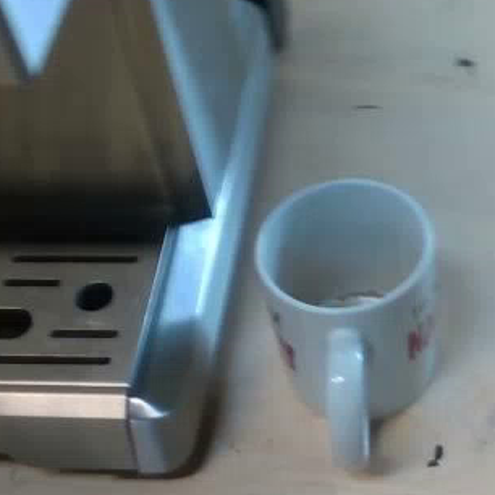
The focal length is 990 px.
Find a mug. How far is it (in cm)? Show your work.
Location: (345, 256)
Endpoints: (325, 183), (393, 416)
Size in the image = √((393 − 325)² + (416 − 183)²) = 243 px
True size ≈ 12.2 cm
Depth = focal length × true size / size in the image = 990 × 12.2 / 243 = 49.7 cm
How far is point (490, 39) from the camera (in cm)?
66.8
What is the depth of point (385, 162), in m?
0.61
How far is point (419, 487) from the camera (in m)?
0.49
